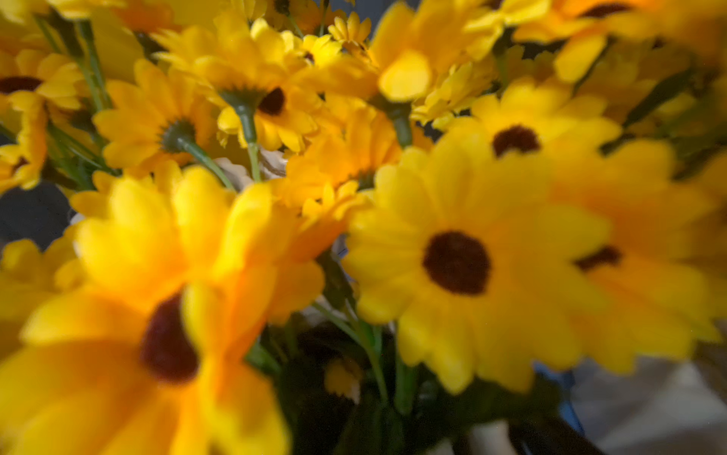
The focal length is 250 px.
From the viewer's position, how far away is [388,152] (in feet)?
0.291

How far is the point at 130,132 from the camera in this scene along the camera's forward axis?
0.091 m

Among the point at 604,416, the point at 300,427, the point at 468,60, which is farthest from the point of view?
the point at 604,416

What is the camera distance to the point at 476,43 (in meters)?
0.079

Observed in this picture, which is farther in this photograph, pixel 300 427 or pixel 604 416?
pixel 604 416

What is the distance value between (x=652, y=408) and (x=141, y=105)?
0.705 feet

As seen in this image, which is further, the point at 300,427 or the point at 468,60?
the point at 468,60

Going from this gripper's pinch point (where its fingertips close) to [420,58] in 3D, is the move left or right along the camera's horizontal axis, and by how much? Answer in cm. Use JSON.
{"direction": "right", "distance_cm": 2.0}

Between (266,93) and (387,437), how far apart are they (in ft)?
0.354

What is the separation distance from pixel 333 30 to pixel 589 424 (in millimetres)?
221

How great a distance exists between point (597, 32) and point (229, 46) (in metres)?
0.110

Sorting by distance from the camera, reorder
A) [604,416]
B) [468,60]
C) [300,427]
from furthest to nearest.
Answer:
[604,416] → [468,60] → [300,427]

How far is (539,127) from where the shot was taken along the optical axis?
0.256 feet

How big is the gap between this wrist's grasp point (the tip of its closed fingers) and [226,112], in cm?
10.3

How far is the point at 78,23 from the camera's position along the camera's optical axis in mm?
88

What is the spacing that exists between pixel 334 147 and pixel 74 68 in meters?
0.098

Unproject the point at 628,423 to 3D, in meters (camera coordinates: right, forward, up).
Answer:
(0.112, 0.103, -0.076)

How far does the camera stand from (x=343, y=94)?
8.5 cm

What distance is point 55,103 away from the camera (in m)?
0.094

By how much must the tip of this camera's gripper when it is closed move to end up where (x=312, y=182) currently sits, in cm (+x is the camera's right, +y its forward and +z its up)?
(-1.6, 0.1, 6.5)

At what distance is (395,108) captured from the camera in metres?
0.082

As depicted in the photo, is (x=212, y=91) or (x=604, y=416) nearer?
(x=212, y=91)

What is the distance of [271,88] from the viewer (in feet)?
0.315

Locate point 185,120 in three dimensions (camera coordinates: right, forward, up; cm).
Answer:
(-6.5, 9.9, 3.7)

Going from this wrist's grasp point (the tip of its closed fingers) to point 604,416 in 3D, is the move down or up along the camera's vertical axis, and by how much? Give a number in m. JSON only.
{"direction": "down", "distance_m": 0.030}

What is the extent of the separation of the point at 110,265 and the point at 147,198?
1.6 centimetres

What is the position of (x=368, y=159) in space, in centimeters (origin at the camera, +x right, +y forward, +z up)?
(0.6, 9.2, 2.1)
